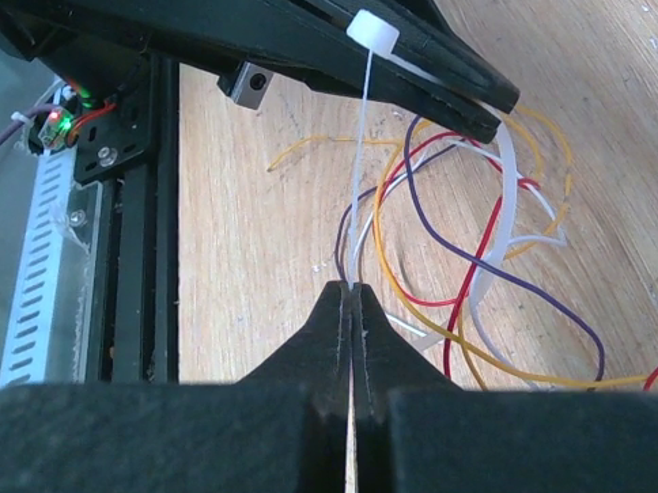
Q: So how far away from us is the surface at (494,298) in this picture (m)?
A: 0.248 meters
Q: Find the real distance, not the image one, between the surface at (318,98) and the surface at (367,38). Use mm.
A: 253 millimeters
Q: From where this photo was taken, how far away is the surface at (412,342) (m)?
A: 0.256 meters
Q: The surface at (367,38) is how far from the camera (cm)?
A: 11.2 centimeters
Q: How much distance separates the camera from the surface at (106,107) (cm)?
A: 43.0 centimeters
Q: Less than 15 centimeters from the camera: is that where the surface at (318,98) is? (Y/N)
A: N
